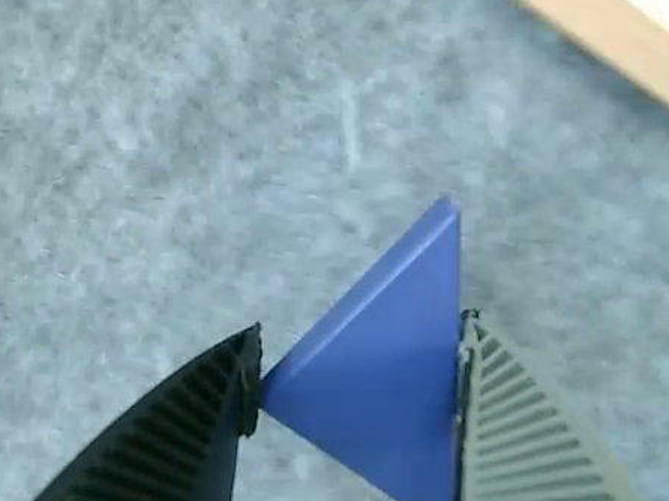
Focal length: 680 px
Q: For this image, is the blue triangle at (399, 405) less than 5 cm away from the camera?
A: No.
Q: Estimate the real-world distance between the blue triangle at (399, 405) and the surface at (410, 422). Answer in a sentence.
A: The segment joining the blue triangle at (399, 405) and the surface at (410, 422) has a length of 0.4 cm.
Q: From the camera, how far is the surface at (167, 195)? Answer in a sentence.
A: Relative to the camera, the surface at (167, 195) sits at a depth of 13.8 cm.
Q: Between the surface at (410, 422) and the surface at (182, 348), which is further from where the shot was taken? Answer in a sentence.
A: Between the surface at (182, 348) and the surface at (410, 422), the more distant from the lens is the surface at (182, 348).
Q: Which object, the surface at (353, 116) or the surface at (290, 471), has more distance to the camera? Answer in a sentence.
A: For the surface at (353, 116) versus the surface at (290, 471), the deeper object is the surface at (290, 471).
Q: The surface at (290, 471) from the surface at (353, 116), distance? Answer in a sentence.
A: The straight-line distance between the surface at (290, 471) and the surface at (353, 116) is 9.6 cm.
Q: Looking at this photo, what's the depth of the surface at (654, 80)? Answer in a sentence.
A: The distance from the camera to the surface at (654, 80) comes out to 12.8 cm.
Q: Is it more than 20 cm from the camera to the surface at (471, 387)?
A: No.
